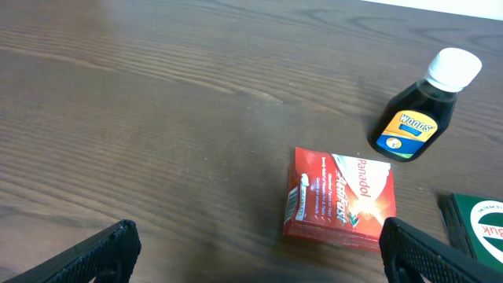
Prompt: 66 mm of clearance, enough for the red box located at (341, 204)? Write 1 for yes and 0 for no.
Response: 0

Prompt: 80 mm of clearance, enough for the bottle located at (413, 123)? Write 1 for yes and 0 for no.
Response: 1

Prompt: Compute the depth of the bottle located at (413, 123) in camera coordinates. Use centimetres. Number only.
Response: 22.3

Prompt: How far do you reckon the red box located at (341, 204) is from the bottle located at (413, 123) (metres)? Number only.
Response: 0.102

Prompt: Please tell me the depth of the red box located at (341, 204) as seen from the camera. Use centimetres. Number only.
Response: 19.4

